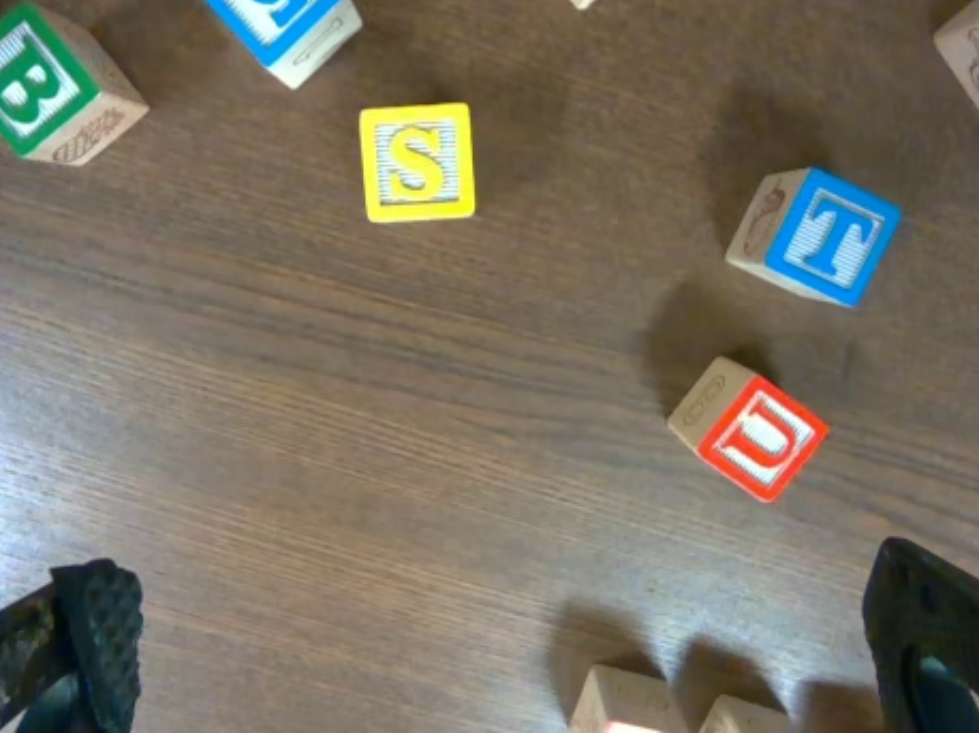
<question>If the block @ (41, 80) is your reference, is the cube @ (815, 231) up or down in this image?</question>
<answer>down</answer>
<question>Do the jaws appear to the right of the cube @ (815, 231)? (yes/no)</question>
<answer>No.</answer>
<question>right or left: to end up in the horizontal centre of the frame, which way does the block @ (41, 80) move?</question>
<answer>right</answer>
